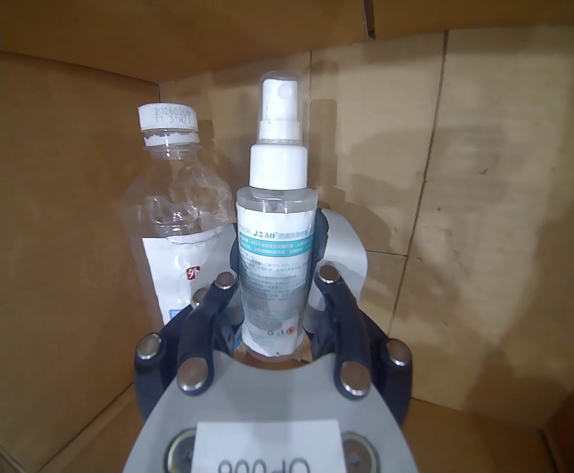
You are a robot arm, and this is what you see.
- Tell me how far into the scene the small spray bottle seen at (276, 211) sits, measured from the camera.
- Around 9.3 centimeters.
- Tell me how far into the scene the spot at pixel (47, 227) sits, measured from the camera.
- Around 10.1 centimeters.
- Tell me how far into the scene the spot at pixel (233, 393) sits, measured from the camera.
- Around 5.5 centimeters.
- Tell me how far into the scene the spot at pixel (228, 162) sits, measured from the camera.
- Around 14.9 centimeters.
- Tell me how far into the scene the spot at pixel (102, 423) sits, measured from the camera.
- Around 12.7 centimeters.
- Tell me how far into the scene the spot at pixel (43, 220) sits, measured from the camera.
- Around 9.9 centimeters.
